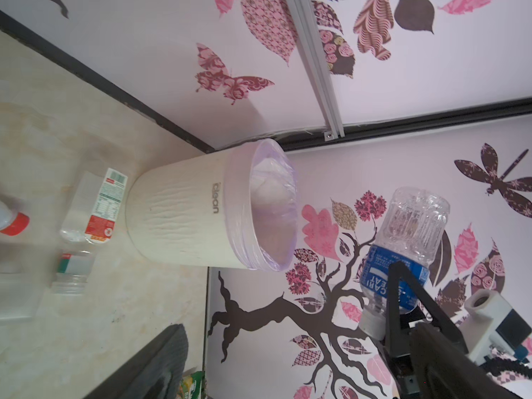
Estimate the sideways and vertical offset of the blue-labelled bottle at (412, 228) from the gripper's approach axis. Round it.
right: 13 centimeters / down: 5 centimeters
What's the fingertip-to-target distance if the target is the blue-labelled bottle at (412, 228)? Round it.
~21 centimeters
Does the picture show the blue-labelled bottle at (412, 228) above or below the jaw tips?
above
